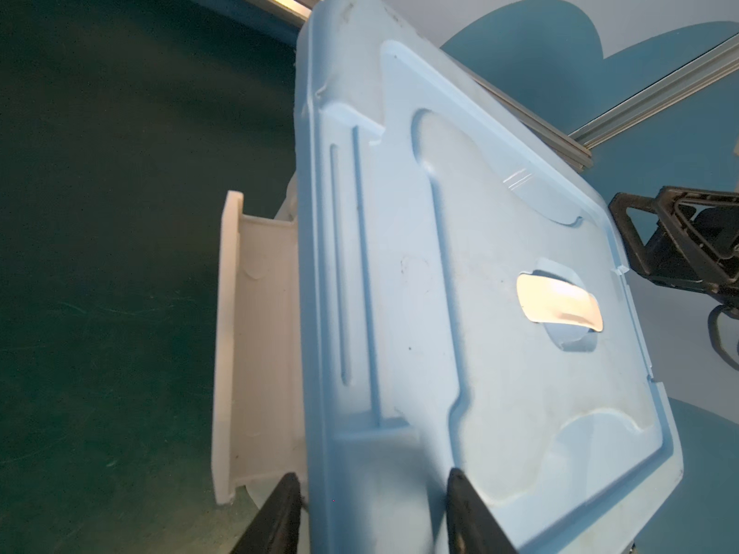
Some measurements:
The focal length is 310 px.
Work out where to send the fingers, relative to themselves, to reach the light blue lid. 3.1 cm right; 6.0 cm up; 7.1 cm forward
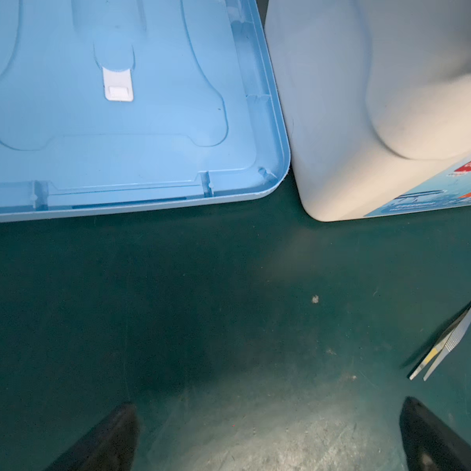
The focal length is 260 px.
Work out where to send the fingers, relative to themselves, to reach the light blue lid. 15.5 cm left; 7.0 cm up; 12.0 cm forward
